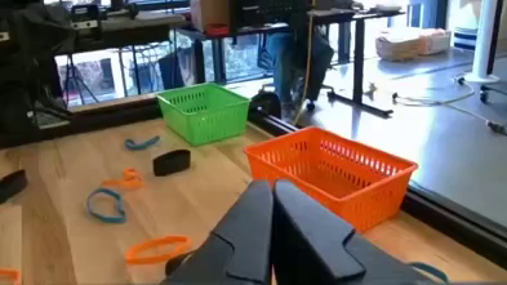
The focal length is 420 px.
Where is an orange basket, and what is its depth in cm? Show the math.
Pixel: (351, 176)
Edge pixels: (259, 143), (401, 203)
Apparent size = sqrt((401 - 259)^2 + (203 - 143)^2) = 154 px
True size ≈ 16.0 cm
Depth = focal length * true size / apparent size = 420 * 16.0 / 154 = 43.6 cm
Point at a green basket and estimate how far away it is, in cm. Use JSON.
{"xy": [194, 119], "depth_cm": 61.2}
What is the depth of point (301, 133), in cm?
49.8
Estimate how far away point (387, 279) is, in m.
0.058
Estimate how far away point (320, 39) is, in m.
3.040
